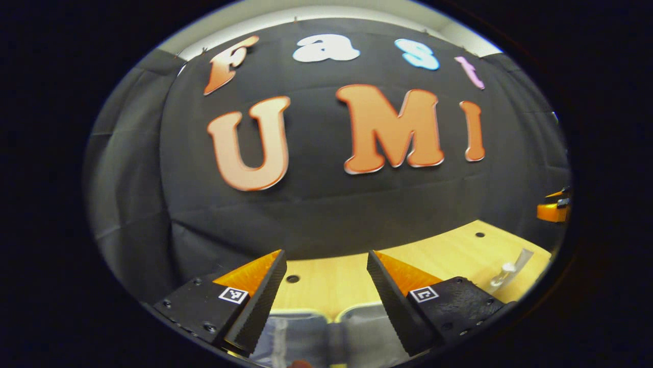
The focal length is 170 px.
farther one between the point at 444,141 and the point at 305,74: point at 444,141
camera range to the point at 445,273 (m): 0.37
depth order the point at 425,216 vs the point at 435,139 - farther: point at 425,216
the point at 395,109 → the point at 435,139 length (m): 0.20
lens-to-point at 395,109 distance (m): 0.43
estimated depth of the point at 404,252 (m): 0.58
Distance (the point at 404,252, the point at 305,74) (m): 0.83
